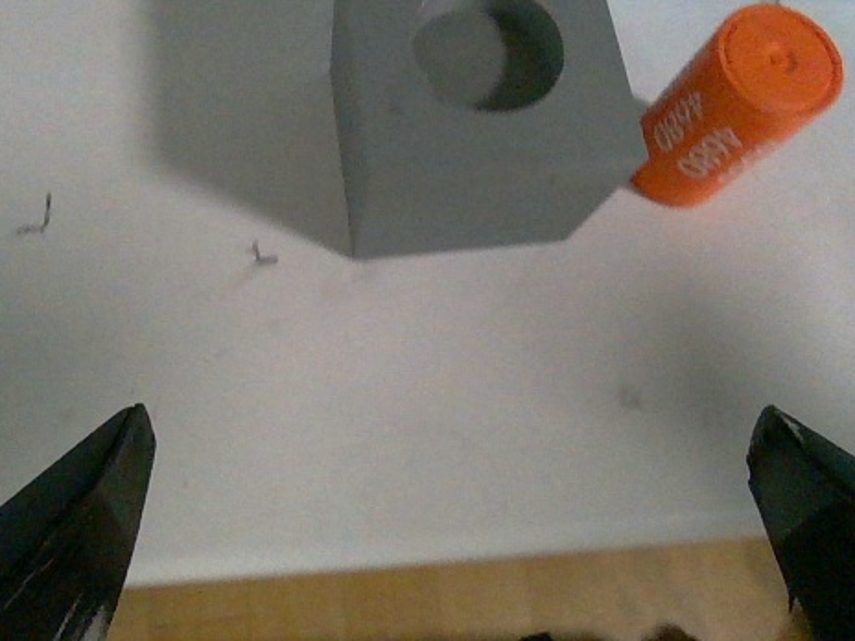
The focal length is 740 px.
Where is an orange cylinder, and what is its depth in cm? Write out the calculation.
Position in the image: (769, 69)
Edge pixels: (632, 179), (821, 28)
Apparent span = √((821 − 632)² + (179 − 28)²) = 242 px
Actual span ≈ 8.7 cm
Distance from the camera = focal length × actual span ÷ apparent span = 740 × 8.7 ÷ 242 = 26.6 cm
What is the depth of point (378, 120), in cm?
22.4
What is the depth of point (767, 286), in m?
0.305
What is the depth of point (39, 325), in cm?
27.5
